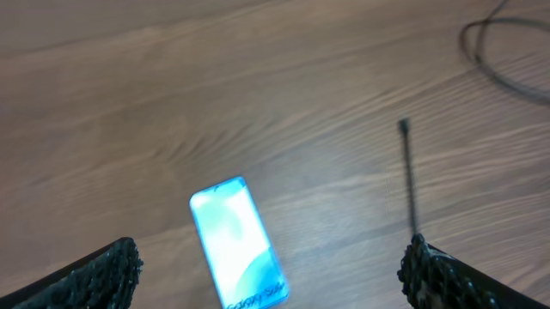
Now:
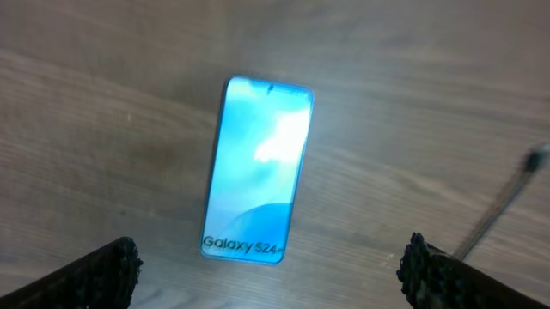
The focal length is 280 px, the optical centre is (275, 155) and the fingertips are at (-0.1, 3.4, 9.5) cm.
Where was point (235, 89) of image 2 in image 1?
[196, 200]
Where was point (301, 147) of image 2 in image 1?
[253, 209]
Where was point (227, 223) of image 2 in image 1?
[235, 288]
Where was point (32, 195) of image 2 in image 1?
out of view
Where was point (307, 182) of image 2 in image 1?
[273, 228]
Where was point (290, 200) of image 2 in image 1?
[267, 246]
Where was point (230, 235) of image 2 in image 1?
[243, 295]
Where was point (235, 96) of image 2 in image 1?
[197, 204]
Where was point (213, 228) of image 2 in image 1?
[229, 298]
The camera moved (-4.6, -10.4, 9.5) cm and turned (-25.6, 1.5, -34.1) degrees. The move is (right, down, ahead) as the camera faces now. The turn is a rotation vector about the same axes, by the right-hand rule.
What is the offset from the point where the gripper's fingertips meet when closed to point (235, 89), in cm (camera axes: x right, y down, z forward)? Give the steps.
Same point in image 1: (196, 200)
Lens distortion: small
With the camera's turn undone = (196, 200) rotated by (25.6, -1.5, 34.1) degrees = (209, 20)
Disparity in y = 20 − 89 = -69 px
Pixels from centre = 20 − 155 = -135 px
Depth = (focal length × move down − pixels from centre × move ahead) ÷ disparity = (280 × (-10.4) − (-135) × 9.5) ÷ (-69) = (-2912 − (-1282.5)) ÷ (-69) = -1629.5 ÷ (-69) = 23.6 cm
Right of the camera = (x − centre x) × depth ÷ focal length = (235 − 275) × 23.6 ÷ 280 = -3.4 cm
Down from the camera = (y − centre y) × depth ÷ focal length = (89 − 155) × 23.6 ÷ 280 = -5.6 cm
From the fingertips = (right, down, depth) − fingertips = (-3.4, -5.6, 23.6) − (-0.1, 3.4, 9.5) = (-3.3, -9.0, 14.1) cm
Would closing now pinch that exact spot? no
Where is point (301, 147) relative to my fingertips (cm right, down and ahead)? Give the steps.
Same point in image 1: (253, 209)
Lens distortion: small
With the camera's turn undone = (253, 209) rotated by (25.6, -1.5, 34.1) degrees = (255, 64)
Disparity in y = 64 − 147 = -83 px
Pixels from centre = 64 − 155 = -91 px
Depth = (focal length × move down − pixels from centre × move ahead) ÷ disparity = (280 × (-10.4) − (-91) × 9.5) ÷ (-83) = (-2912 − (-864.5)) ÷ (-83) = -2047.5 ÷ (-83) = 24.7 cm
Right of the camera = (x − centre x) × depth ÷ focal length = (301 − 275) × 24.7 ÷ 280 = 2.3 cm
Down from the camera = (y − centre y) × depth ÷ focal length = (147 − 155) × 24.7 ÷ 280 = -0.7 cm
From the fingertips = (right, down, depth) − fingertips = (2.3, -0.7, 24.7) − (-0.1, 3.4, 9.5) = (2.4, -4.1, 15.2) cm
Would closing now pinch that exact spot? no
